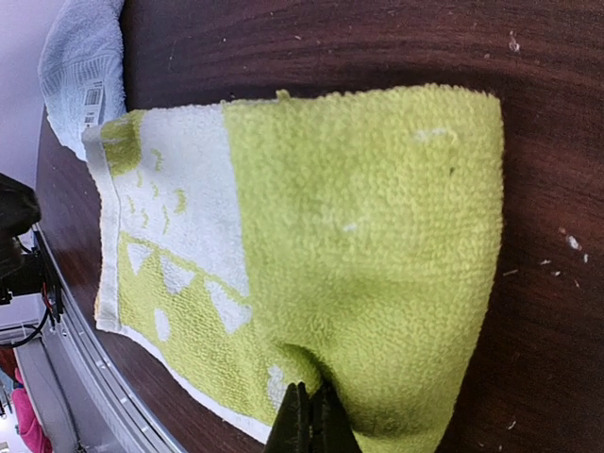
Estimate how far pixel (482, 394) lies from pixel (221, 93) in the physical scene.
Answer: roughly 6 inches
pixel (40, 163) vs pixel (249, 84), which is further away
Answer: pixel (40, 163)
Work out which of pixel (221, 93) and pixel (91, 86) is closer to the camera.
Answer: pixel (221, 93)
